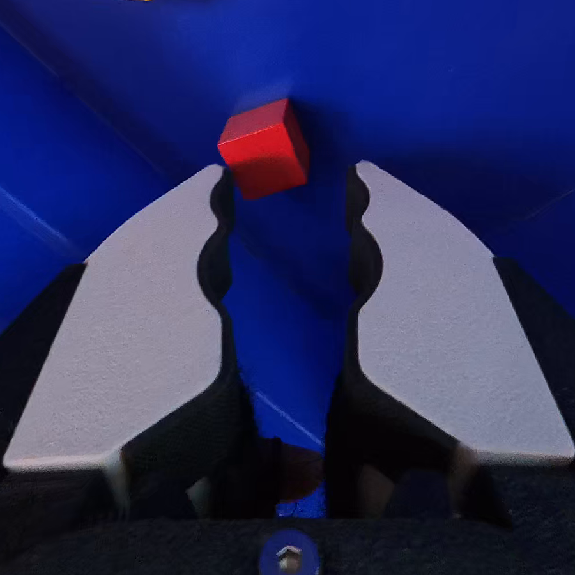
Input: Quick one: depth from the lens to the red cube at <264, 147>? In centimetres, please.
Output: ~13.9 cm
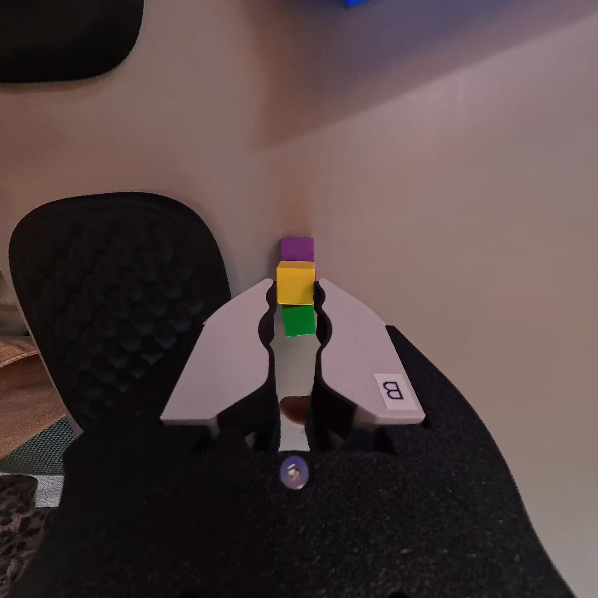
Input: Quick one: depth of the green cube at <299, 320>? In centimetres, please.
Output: ~16.1 cm
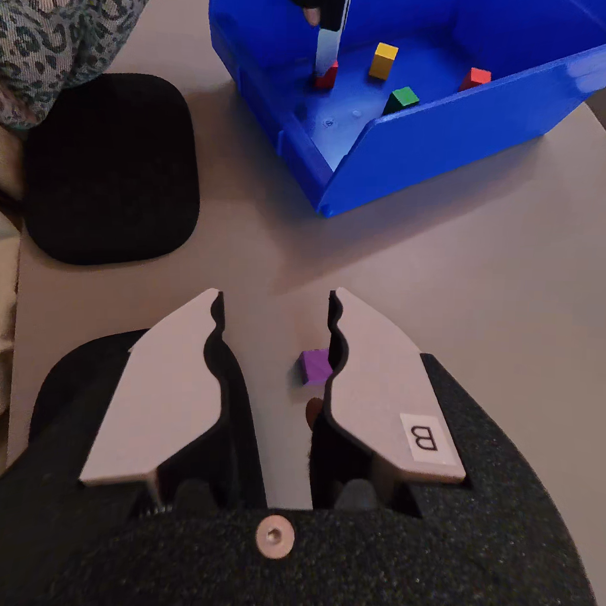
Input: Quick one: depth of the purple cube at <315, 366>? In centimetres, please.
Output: ~20.9 cm
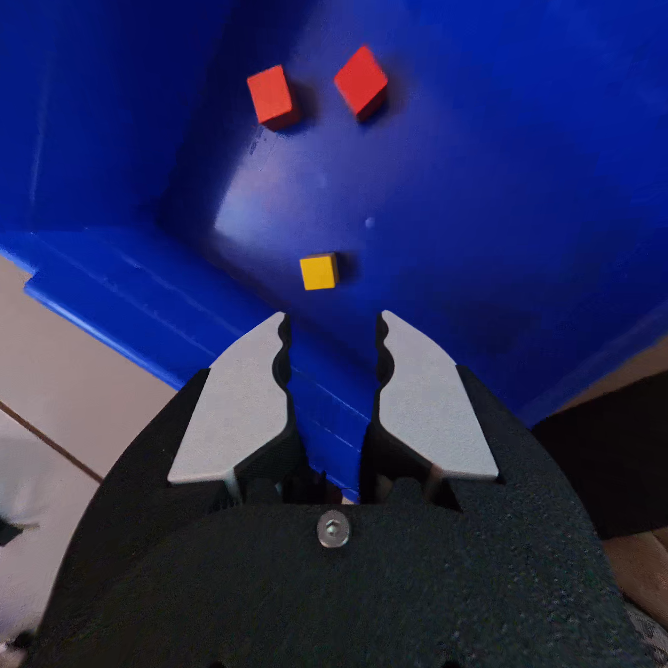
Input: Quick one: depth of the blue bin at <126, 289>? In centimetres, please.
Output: ~14.9 cm
